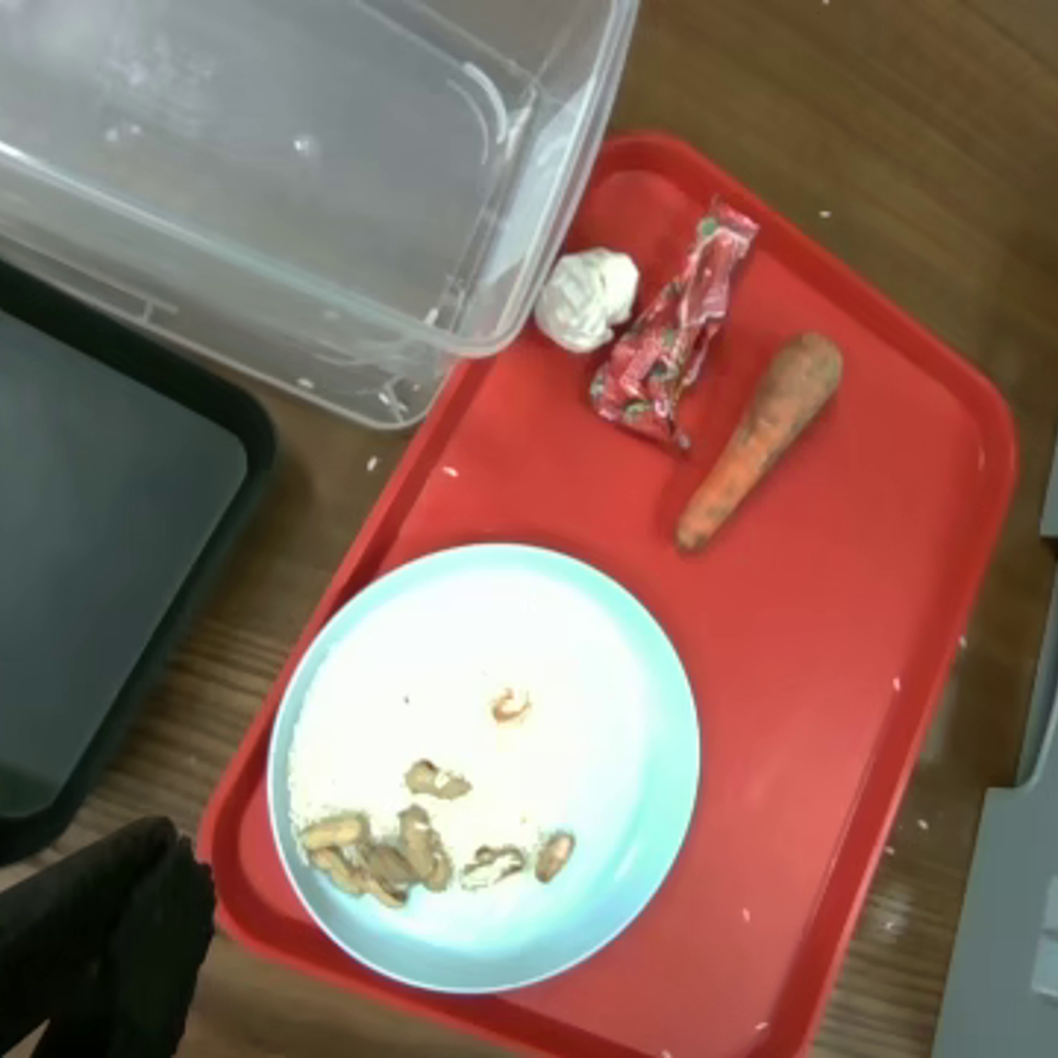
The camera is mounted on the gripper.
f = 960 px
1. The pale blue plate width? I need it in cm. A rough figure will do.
roughly 18 centimetres
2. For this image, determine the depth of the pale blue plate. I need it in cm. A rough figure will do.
roughly 40 centimetres
